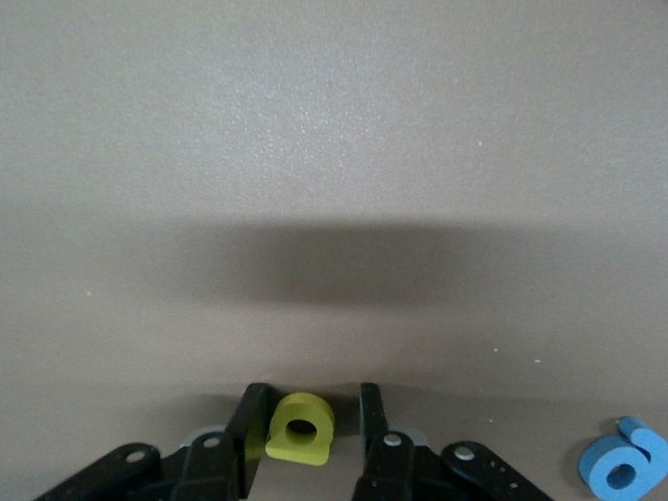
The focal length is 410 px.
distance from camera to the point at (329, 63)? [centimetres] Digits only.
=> 13.7
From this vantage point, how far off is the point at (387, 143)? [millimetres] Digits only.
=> 141
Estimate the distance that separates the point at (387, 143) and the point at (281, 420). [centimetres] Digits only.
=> 10.9
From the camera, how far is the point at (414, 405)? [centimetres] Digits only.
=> 15.7
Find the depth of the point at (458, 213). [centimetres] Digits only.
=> 14.5
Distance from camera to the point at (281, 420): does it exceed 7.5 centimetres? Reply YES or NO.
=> YES
